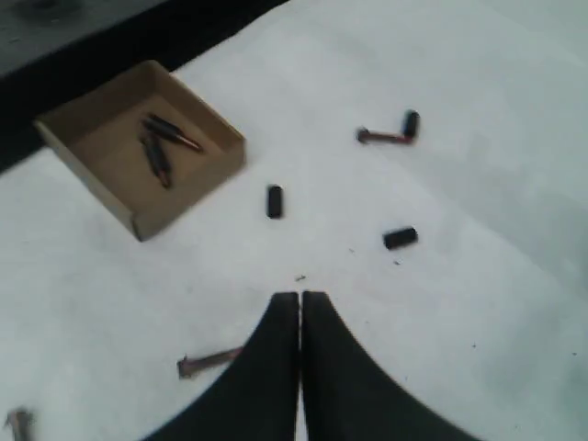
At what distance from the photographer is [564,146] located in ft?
2.072

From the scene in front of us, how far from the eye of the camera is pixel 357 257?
1.613ft

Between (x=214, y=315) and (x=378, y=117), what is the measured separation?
34.8 cm

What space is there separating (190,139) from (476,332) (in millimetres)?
377

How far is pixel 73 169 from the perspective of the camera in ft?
1.618

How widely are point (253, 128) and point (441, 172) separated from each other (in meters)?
0.246

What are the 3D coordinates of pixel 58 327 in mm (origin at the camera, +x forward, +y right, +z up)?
(412, -213, -114)

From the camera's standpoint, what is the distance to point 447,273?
1.619ft

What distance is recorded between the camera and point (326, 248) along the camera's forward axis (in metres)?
0.494

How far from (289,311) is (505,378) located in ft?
1.358

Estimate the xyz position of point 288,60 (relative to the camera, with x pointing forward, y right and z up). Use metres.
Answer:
(0.663, -0.010, 0.205)

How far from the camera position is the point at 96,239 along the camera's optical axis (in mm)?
467

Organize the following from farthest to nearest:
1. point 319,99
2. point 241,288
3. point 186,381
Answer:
point 319,99
point 241,288
point 186,381

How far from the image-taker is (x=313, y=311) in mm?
102

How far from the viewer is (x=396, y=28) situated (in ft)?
2.427

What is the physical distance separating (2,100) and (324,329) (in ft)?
1.769

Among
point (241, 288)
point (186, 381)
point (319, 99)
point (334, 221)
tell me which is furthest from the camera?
point (319, 99)

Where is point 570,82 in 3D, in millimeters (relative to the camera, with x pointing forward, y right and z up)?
(717, 431, 186)

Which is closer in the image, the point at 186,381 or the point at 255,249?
the point at 186,381

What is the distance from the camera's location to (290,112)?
60.5 centimetres

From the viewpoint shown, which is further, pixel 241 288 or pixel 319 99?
pixel 319 99

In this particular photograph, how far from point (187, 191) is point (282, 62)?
28.5 cm
